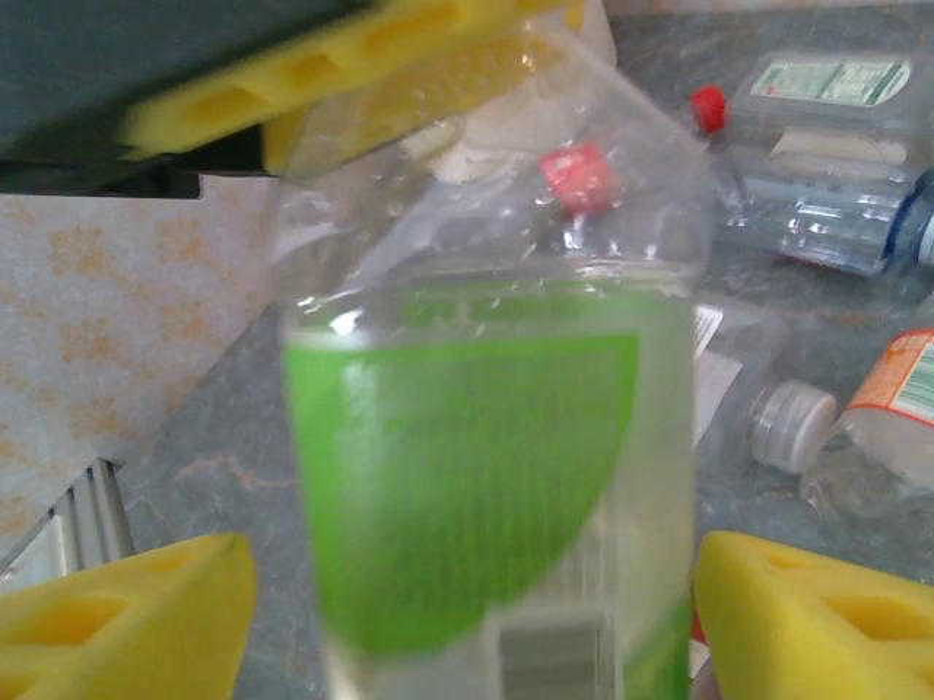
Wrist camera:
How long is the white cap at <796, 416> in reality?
Approximately 3.9 cm.
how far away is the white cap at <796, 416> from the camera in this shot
Approximately 24.3 cm.
